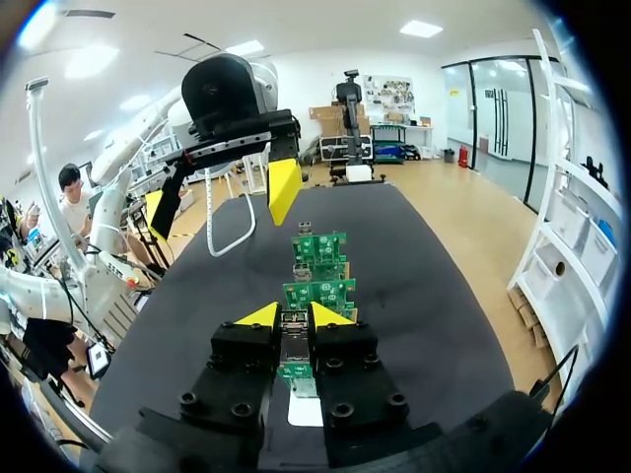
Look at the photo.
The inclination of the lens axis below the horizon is 33°.
